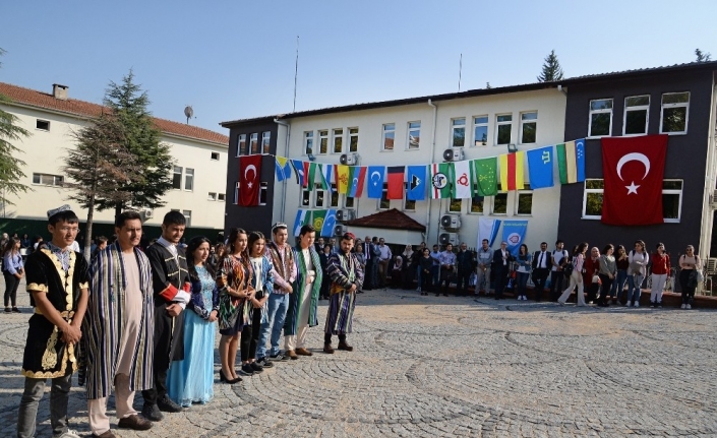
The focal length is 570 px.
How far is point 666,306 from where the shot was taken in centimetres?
1519

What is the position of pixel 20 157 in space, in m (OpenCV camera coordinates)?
(-21.21, -3.90, 35.56)

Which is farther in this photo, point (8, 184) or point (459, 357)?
point (8, 184)

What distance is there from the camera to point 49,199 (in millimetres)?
37406

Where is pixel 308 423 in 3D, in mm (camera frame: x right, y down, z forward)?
(-447, 1834, 5078)

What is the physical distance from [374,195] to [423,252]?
23.7 feet

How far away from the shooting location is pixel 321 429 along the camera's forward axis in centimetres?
494

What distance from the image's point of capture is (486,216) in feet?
74.4

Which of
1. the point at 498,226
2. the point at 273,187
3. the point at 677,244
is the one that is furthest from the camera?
the point at 273,187

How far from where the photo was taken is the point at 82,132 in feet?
102

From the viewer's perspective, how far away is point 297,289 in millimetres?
7664

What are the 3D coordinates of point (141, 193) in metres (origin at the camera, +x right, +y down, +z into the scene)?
(-14.15, -1.66, 36.97)

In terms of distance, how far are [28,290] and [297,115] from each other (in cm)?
2694

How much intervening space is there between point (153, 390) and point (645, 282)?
52.2ft

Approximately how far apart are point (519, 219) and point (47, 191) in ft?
101

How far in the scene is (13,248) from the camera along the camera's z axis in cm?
1120

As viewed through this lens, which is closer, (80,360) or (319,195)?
(80,360)

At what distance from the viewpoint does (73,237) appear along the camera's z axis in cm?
434

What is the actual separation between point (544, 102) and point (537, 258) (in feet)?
23.8

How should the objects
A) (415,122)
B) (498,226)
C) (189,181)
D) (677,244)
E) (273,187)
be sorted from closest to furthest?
(677,244), (498,226), (415,122), (273,187), (189,181)

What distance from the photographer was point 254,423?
5.04 meters

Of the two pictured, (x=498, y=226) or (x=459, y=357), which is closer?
(x=459, y=357)

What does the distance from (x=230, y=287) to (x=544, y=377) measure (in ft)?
13.1
